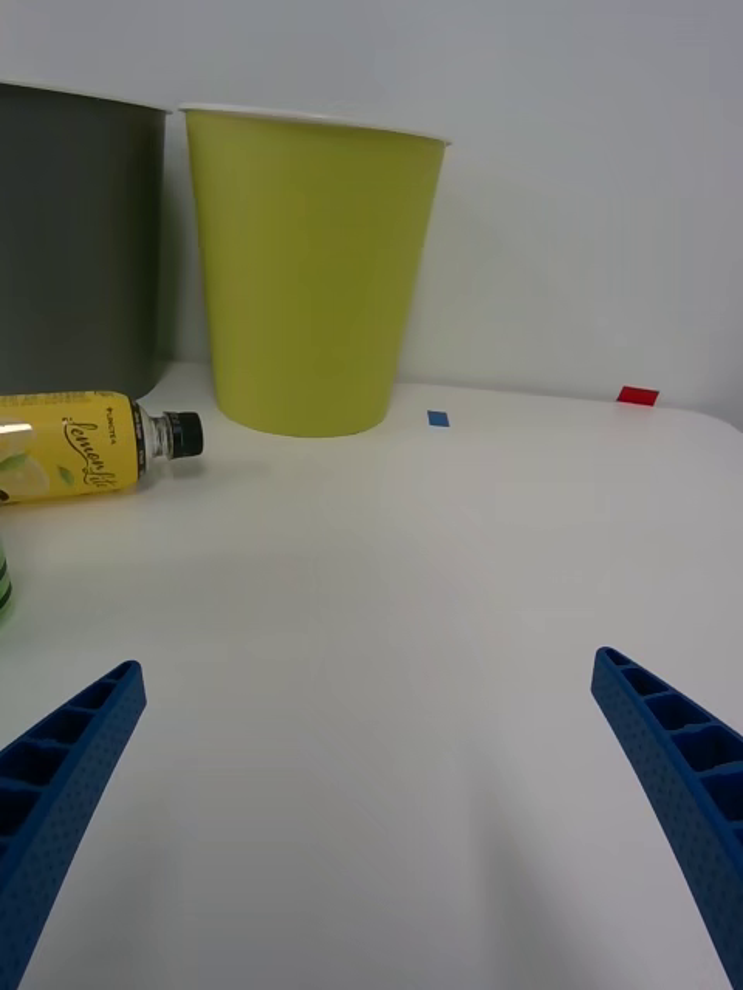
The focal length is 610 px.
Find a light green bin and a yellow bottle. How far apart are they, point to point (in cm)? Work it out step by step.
Light green bin: at (308, 262), depth ~ 42.8 cm
Yellow bottle: at (78, 447), depth ~ 35.6 cm
Gap in the image plane ~ 18.8 cm
Depth gap = 42.8 - 35.6 = 7.2 cm
Total distance = sqrt(gap in the image plane**2 + depth gap**2) = sqrt(18.8**2 + 7.2**2) = 20.1 cm
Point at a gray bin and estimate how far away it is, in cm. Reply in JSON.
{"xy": [78, 232], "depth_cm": 42.9}
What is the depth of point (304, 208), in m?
0.406
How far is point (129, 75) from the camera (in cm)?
51.7
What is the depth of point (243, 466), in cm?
44.8
